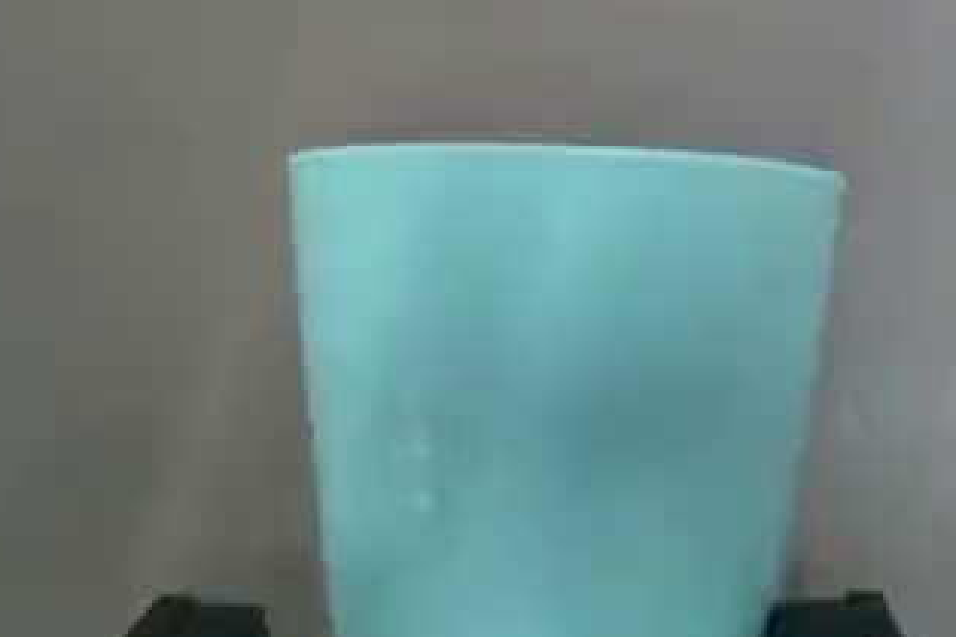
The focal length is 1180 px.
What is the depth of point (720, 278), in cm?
13.5
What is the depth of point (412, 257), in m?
0.136
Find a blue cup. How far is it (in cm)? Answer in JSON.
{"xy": [561, 342], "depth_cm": 13.2}
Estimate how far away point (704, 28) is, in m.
0.205
